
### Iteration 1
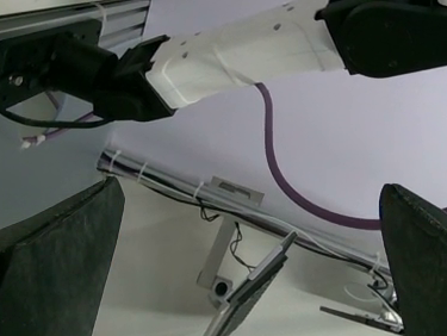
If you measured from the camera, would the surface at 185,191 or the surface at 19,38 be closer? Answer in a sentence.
Of the surface at 185,191 and the surface at 19,38, the camera is closer to the surface at 19,38.
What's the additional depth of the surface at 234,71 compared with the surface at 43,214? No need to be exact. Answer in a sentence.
The additional distance from the camera to the surface at 234,71, beyond the surface at 43,214, is 31 cm.
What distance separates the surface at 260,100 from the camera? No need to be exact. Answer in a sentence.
The estimated depth of the surface at 260,100 from the camera is 81 cm.

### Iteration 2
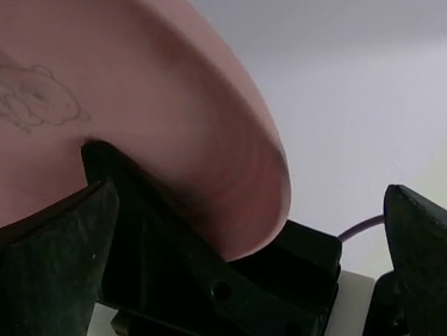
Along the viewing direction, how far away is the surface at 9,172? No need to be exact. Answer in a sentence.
The range from the camera to the surface at 9,172 is 23 cm.
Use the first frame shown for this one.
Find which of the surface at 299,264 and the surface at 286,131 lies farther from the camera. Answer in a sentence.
Depth comparison of the surface at 299,264 and the surface at 286,131: the farther is the surface at 299,264.
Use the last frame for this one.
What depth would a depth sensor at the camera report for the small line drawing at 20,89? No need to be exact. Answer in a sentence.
The small line drawing at 20,89 has a depth from the camera of 17 cm.
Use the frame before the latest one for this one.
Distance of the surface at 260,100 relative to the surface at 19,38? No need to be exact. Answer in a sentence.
The real-world distance between the surface at 19,38 and the surface at 260,100 is approximately 44 cm.
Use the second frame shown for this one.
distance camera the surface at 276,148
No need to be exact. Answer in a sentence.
The camera sees the surface at 276,148 at a depth of 13 cm.
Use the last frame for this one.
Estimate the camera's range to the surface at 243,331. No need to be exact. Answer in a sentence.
Measured from the camera, the surface at 243,331 is 20 cm away.
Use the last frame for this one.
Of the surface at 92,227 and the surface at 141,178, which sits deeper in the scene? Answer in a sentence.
Between the surface at 92,227 and the surface at 141,178, the one lying at greater depth is the surface at 141,178.
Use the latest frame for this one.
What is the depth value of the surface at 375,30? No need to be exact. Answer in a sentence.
From where the picture was taken, the surface at 375,30 is about 79 cm away.
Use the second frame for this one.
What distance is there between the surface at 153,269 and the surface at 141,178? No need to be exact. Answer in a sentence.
Measured in 3D, the distance from the surface at 153,269 to the surface at 141,178 is 4 cm.
